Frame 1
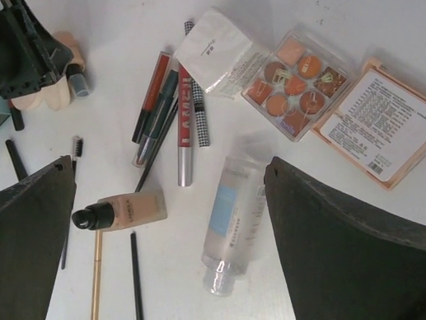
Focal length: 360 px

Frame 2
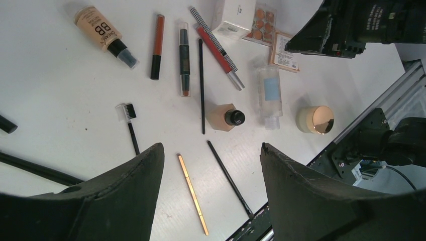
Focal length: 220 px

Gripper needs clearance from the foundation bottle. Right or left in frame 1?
Right.
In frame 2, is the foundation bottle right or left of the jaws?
Left.
